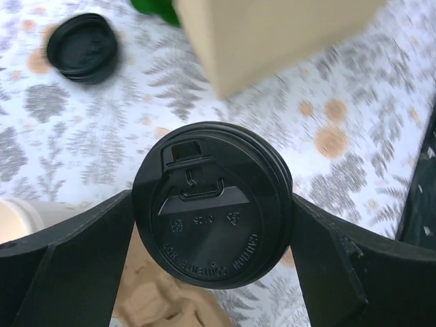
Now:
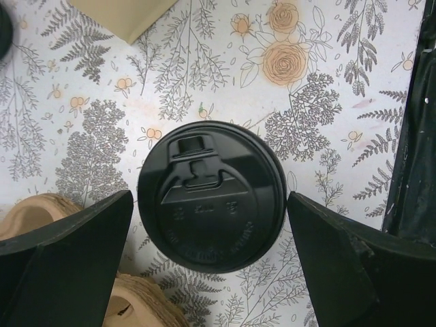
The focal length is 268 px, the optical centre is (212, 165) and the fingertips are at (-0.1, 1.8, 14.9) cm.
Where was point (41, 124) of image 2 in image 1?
[125, 142]
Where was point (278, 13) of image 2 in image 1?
[333, 108]
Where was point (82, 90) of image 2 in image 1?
[169, 124]
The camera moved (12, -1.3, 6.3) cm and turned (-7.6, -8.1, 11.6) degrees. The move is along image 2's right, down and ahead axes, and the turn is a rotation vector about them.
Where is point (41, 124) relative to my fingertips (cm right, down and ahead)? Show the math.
Match in image 1: (125, 142)
Lens distortion: small
With the camera's turn undone = (125, 142) rotated by (7.6, 8.1, -11.6) degrees = (158, 121)
Shift in x = 158 − 41 = 117 px
Pixels from centre = 158 − 212 = -54 px
Depth = (focal length × move right − pixels from centre × move ahead) ÷ shift = (268 × 12 − (-54) × 6.3) ÷ 117 = (3216 − (-340.2)) ÷ 117 = 3556.2 ÷ 117 = 30.4 cm
Right of the camera ≈ -19.7 cm
Down from the camera ≈ -4.8 cm
From the fingertips = (right, down, depth) − fingertips = (-19.7, -4.8, 30.4) − (-0.1, 1.8, 14.9) = (-19.6, -6.6, 15.5) cm
Between the fingers? no
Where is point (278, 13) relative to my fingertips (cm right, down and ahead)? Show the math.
Match in image 1: (333, 108)
Lens distortion: small
With the camera's turn undone = (333, 108) rotated by (7.6, 8.1, -11.6) degrees = (369, 33)
Shift in x = 369 − 278 = 91 px
Pixels from centre = 369 − 212 = 157 px
Depth = (focal length × move right − pixels from centre × move ahead) ÷ shift = (268 × 12 − 157 × 6.3) ÷ 91 = (3216 − 989.1) ÷ 91 = 2226.9 ÷ 91 = 24.5 cm
Right of the camera ≈ 6.1 cm
Down from the camera ≈ -14.1 cm
From the fingertips = (right, down, depth) − fingertips = (6.1, -14.1, 24.5) − (-0.1, 1.8, 14.9) = (6.2, -15.9, 9.6) cm
Between the fingers? no
